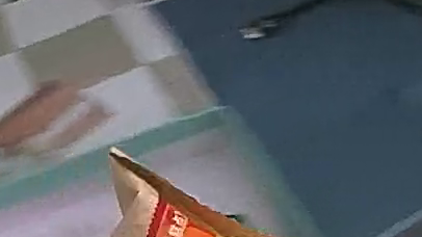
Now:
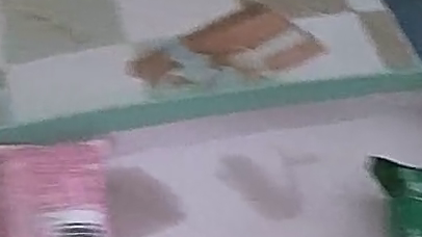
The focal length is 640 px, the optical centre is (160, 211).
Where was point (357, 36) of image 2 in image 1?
[145, 91]
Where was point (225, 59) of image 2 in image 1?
[17, 148]
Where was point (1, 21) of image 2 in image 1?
out of view
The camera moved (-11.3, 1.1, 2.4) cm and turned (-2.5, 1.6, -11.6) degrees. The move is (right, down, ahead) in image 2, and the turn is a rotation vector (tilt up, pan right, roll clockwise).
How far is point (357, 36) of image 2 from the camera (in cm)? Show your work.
Match in image 1: (145, 91)
Lens distortion: too large to triangulate
Depth ≈ 33.7 cm
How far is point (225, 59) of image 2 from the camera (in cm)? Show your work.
Match in image 1: (17, 148)
Lens distortion: small
Without the rotation = (17, 148) rotated by (2.5, -1.6, 11.6) degrees = (16, 90)
Parallax in x = 16 − 225 = -209 px
Pixels from centre = 16 − 160 = -144 px
Depth = (focal length × move right − pixels from centre × move ahead) ÷ parallax = (640 × (-11.3) − (-144) × 2.4) ÷ (-209) = (-7232 − (-345.6)) ÷ (-209) = -6886.4 ÷ (-209) = 32.9 cm
